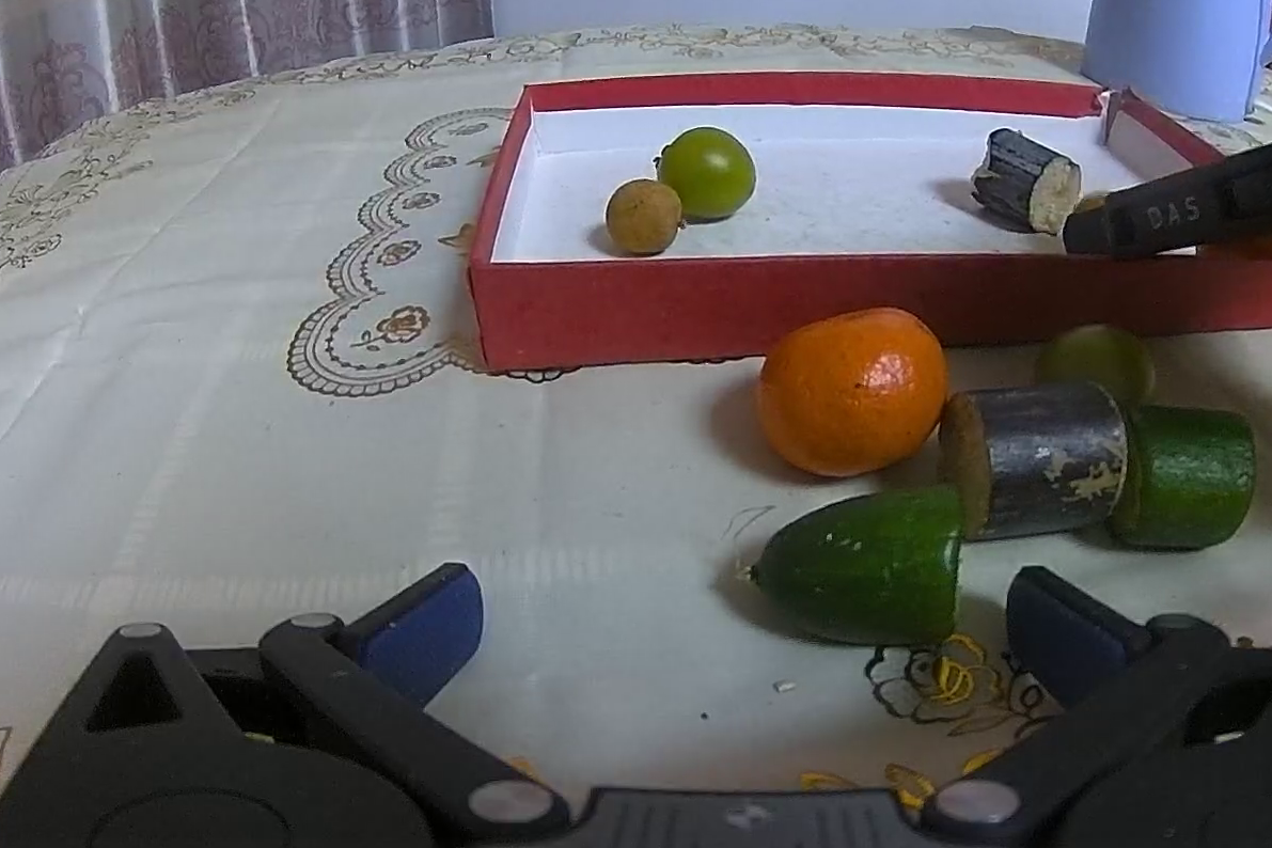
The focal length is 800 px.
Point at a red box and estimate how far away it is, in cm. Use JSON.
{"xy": [795, 260], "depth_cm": 21.1}
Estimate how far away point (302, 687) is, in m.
0.075
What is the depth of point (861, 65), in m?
0.541
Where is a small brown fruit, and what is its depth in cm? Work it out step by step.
Location: (646, 216)
Opposite edges: (606, 217), (681, 217)
Size in the image = 681 - 606 = 75 px
Actual size: about 2.6 cm
Depth = focal length * actual size / size in the image = 800 * 2.6 / 75 = 27.7 cm
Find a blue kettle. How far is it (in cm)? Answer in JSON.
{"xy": [1180, 14], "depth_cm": 49.8}
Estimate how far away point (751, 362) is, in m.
0.230
